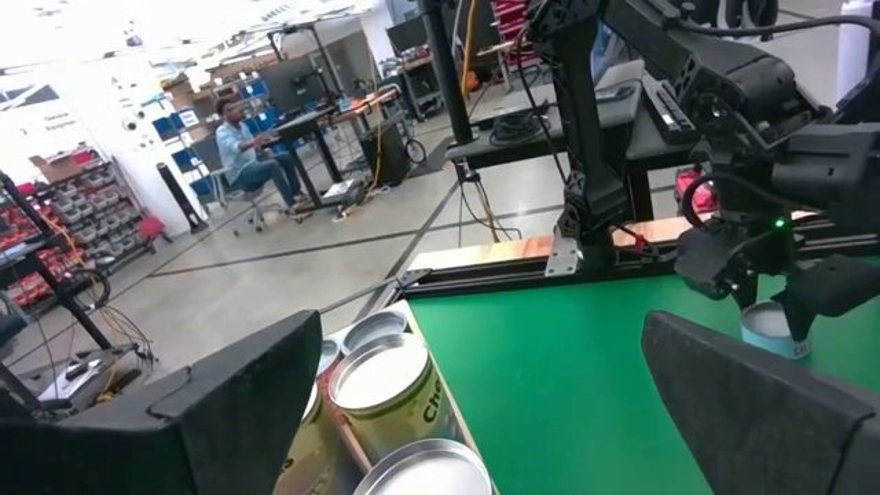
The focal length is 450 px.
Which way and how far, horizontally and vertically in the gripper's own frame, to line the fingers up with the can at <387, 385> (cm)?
left: 4.5 centimeters, down: 11.1 centimeters
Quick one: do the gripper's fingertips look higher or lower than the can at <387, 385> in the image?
higher
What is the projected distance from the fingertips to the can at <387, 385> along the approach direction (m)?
0.127 meters
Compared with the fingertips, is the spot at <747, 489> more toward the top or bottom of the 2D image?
bottom
